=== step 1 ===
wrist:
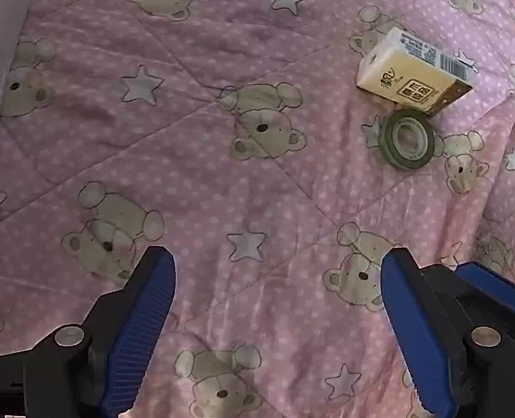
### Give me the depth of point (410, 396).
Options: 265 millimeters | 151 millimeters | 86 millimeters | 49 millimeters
265 millimeters

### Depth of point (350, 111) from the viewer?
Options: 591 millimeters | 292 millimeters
292 millimeters

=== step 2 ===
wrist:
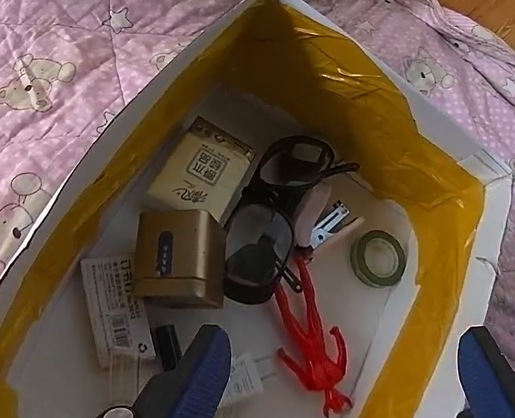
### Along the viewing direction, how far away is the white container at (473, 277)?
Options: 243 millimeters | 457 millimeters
243 millimeters

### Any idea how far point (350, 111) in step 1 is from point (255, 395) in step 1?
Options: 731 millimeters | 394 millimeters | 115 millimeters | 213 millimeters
213 millimeters

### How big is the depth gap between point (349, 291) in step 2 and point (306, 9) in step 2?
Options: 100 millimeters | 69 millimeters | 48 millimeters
69 millimeters

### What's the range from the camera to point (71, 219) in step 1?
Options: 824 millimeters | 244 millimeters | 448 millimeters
244 millimeters

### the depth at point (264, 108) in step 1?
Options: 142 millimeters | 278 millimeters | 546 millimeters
278 millimeters

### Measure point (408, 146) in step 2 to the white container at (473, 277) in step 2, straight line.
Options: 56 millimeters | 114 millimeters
114 millimeters

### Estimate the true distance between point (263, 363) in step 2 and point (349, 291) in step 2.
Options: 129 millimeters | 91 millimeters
91 millimeters

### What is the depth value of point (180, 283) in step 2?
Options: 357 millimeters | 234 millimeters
234 millimeters

